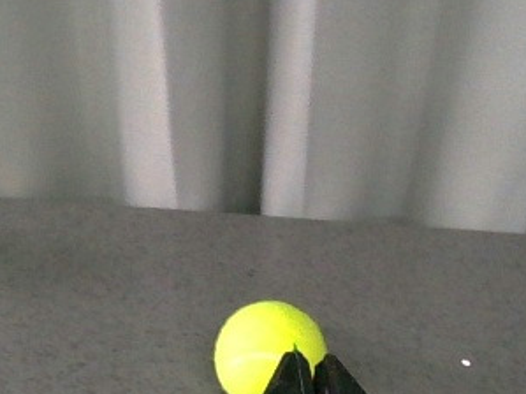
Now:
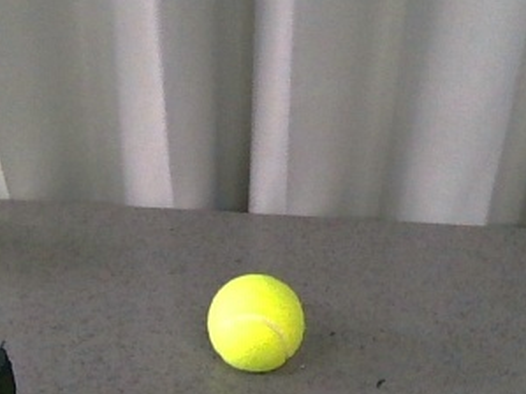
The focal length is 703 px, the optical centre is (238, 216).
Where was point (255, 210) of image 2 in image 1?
[269, 211]
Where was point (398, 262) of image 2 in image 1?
[429, 277]
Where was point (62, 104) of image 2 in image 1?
[54, 93]
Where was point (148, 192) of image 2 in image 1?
[149, 190]
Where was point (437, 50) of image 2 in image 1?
[478, 36]
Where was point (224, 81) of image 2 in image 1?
[235, 69]
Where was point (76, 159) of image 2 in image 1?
[70, 153]
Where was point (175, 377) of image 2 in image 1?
out of view
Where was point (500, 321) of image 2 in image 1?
out of view
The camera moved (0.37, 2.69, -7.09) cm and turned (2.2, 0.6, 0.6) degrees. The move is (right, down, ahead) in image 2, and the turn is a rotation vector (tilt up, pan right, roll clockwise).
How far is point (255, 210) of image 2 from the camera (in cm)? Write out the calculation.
Same point in image 1: (269, 211)
Lens distortion: small
Without the rotation = (269, 211) rotated by (-2.2, -0.6, -0.6) degrees = (262, 238)
Shift in y = 238 - 210 = 28 px
Pixels from centre = 238 - 216 = 22 px
Depth = (focal length * move down - pixels from centre * move ahead) / shift = (703 * 2.69 - 22 * (-7.09)) / 28 = (1891.07 - (-155.98)) / 28 = 2047.05 / 28 = 73.1 cm
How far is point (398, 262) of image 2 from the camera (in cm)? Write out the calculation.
Same point in image 1: (429, 277)
Lens distortion: small
Without the rotation = (429, 277) rotated by (-2.2, -0.6, -0.6) degrees = (423, 302)
Shift in y = 302 - 262 = 40 px
Pixels from centre = 302 - 216 = 86 px
Depth = (focal length * move down - pixels from centre * move ahead) / shift = (703 * 2.69 - 86 * (-7.09)) / 40 = (1891.07 - (-609.74)) / 40 = 2500.81 / 40 = 62.5 cm
